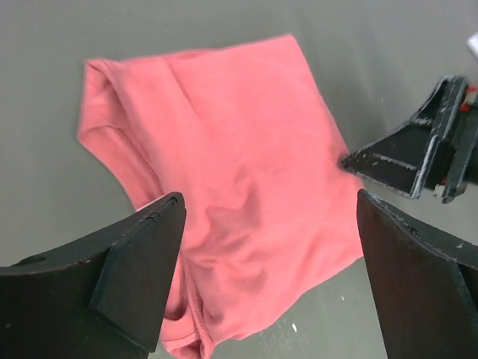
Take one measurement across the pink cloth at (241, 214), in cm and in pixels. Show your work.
Real span ≈ 25.5 cm
Edge pixels: (176, 53), (282, 313)
Apparent span = sqrt((282 - 176)^2 + (313 - 53)^2) = 281 px
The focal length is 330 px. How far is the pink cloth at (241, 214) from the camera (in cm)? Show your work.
Distance from the camera = focal length * real span / apparent span = 330 * 25.5 / 281 = 29.9 cm
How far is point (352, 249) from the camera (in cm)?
32.5
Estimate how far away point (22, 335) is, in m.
0.06
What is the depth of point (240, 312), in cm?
25.1
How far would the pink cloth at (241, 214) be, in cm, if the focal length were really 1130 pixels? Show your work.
Distance from the camera = focal length * real span / apparent span = 1130 * 25.5 / 281 = 102.5 cm
